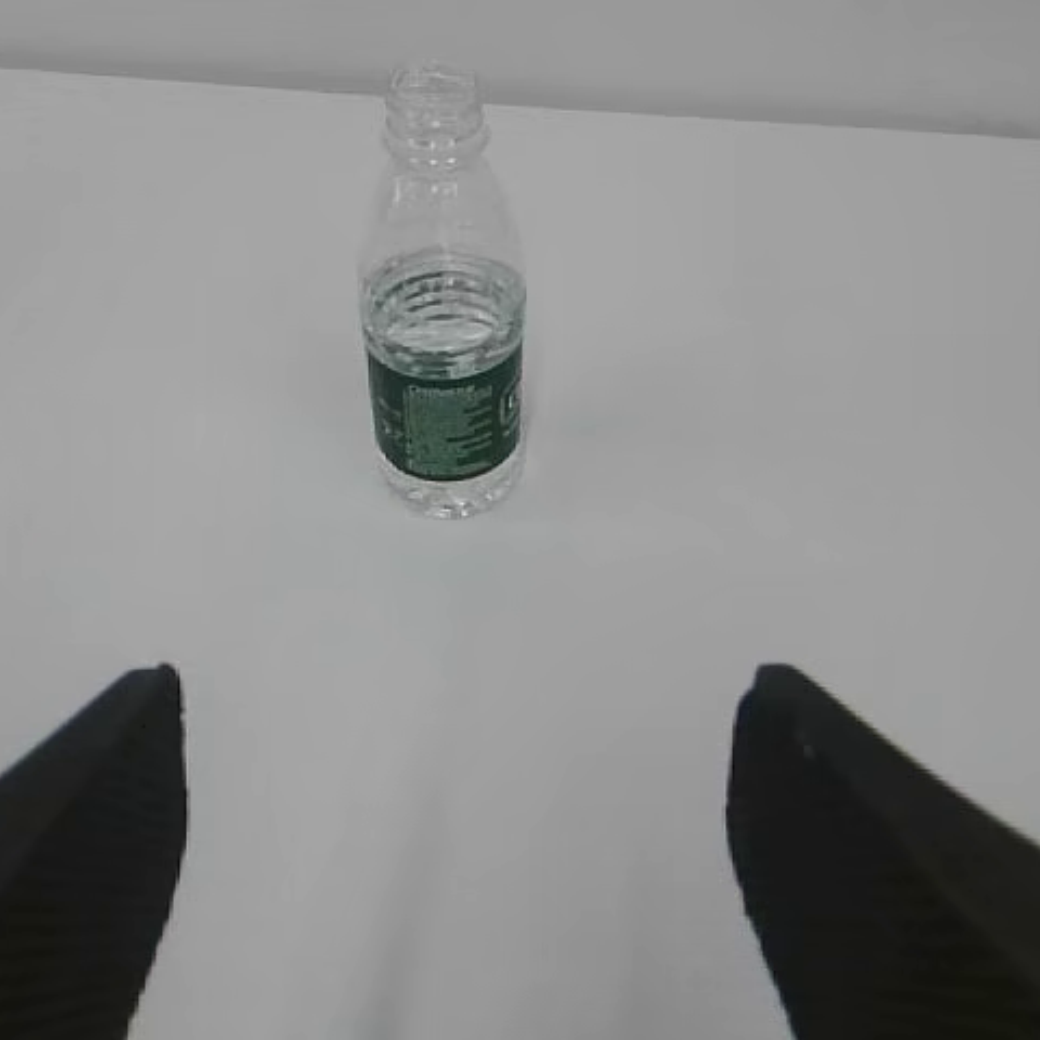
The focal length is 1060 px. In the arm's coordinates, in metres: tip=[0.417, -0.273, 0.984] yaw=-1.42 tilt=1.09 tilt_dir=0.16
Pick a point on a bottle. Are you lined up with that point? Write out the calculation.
Bottle: at (440, 254)
Spot straight below the gripper: below the picture
Offset right in the picture ≈ -0.001 m
Offset up in the picture ≈ 0.222 m
Picture right, in the arm's axes = (cos(yaw), sin(yaw)) = (cos(-1.42), sin(-1.42)) = (0.150, -0.989)
Picture up, in the arm's axes = (-sin(yaw), cos(yaw)) = (0.989, 0.150)
Move = offset right × picture right + offset up × picture up = -0.001 × (0.150, -0.989) + 0.222 × (0.989, 0.150) = (0.219, 0.034) m
Target = tip + move = (0.417, -0.273) + (0.219, 0.034) = (0.636, -0.239) m
Length of the move = √(0.219² + 0.034²) = 0.222 m
Lined up (within 0.02 m)? 0.222 ≥ 0.02, so no
